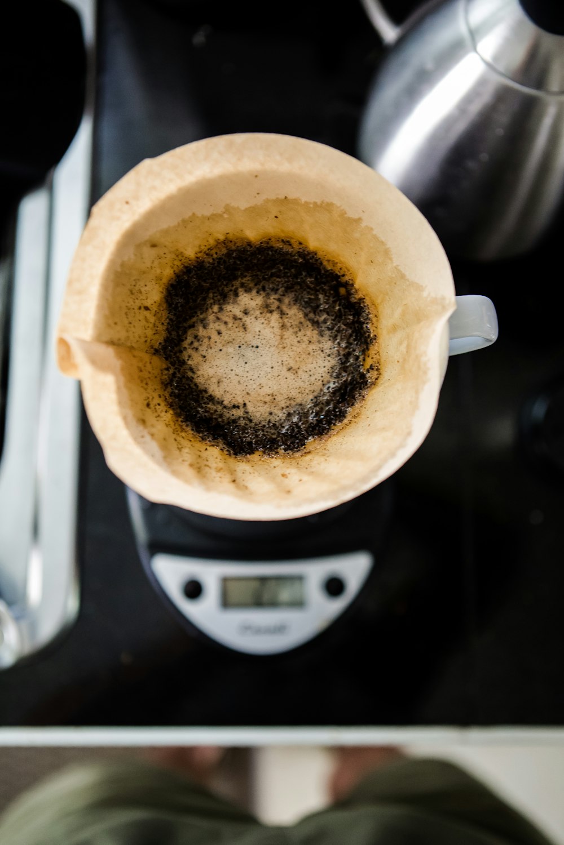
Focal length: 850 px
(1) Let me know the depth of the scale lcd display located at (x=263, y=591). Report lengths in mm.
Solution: 457
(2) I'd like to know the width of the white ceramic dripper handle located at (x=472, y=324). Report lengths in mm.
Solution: 25
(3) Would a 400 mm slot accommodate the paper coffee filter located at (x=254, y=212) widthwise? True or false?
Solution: true
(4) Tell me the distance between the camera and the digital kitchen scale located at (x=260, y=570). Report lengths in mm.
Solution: 455
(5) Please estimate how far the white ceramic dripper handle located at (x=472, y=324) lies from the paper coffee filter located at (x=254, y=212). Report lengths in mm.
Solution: 111
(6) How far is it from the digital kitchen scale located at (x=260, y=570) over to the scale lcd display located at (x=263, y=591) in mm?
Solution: 12
